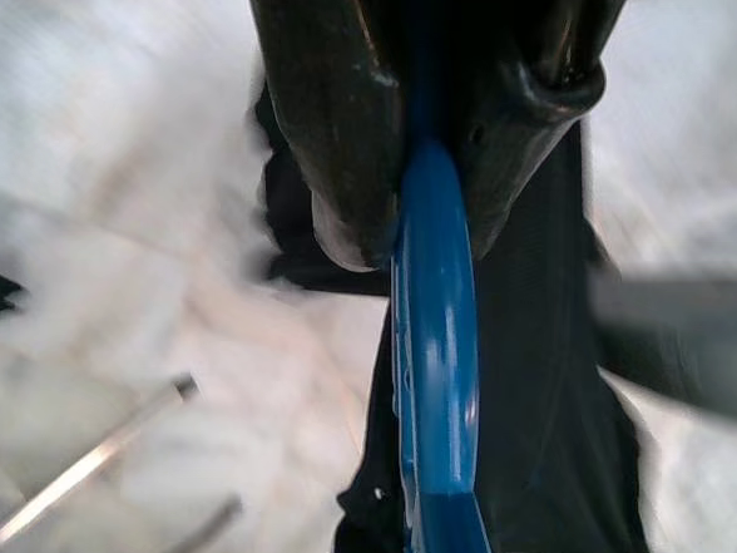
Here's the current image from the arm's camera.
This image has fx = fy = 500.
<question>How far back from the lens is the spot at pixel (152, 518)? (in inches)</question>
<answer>39.3 inches</answer>
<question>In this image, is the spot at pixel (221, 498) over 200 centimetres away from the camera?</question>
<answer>No</answer>
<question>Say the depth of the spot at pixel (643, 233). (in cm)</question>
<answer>88.5 centimetres</answer>
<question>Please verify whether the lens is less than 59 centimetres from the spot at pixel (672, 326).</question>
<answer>Yes</answer>
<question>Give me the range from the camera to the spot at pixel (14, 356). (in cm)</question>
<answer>87.9 centimetres</answer>
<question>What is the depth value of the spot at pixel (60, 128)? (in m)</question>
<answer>0.760 metres</answer>
